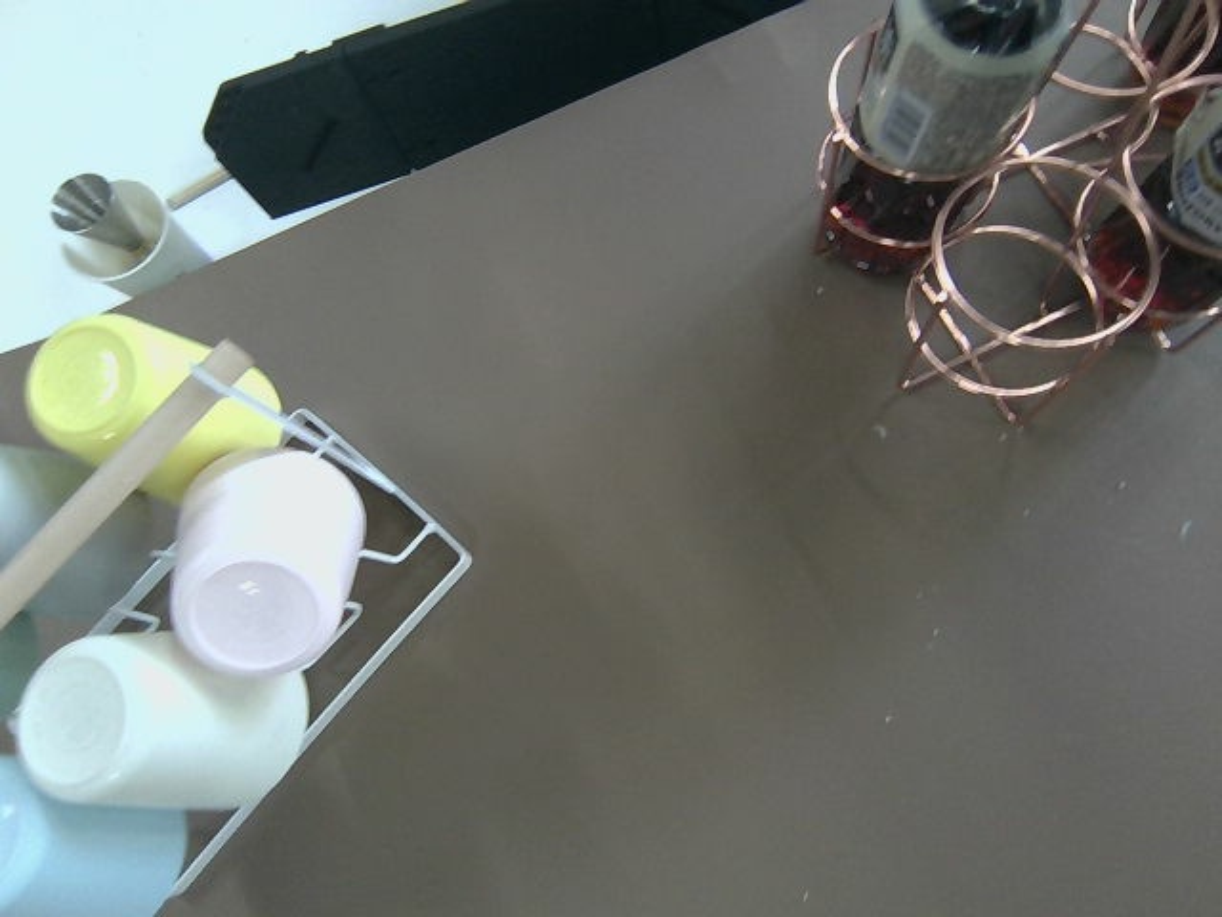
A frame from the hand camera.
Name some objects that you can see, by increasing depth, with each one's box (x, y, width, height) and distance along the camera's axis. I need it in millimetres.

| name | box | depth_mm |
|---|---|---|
| white cup | [17, 632, 290, 178] | 302 |
| light blue cup | [0, 757, 187, 160] | 310 |
| white cup | [170, 449, 195, 227] | 313 |
| glass bottle | [821, 0, 254, 273] | 331 |
| yellow cup | [25, 313, 256, 189] | 343 |
| glass bottle | [1086, 92, 136, 237] | 362 |
| light blue cup | [0, 445, 172, 178] | 363 |
| copper wire bottle rack | [817, 0, 405, 426] | 464 |

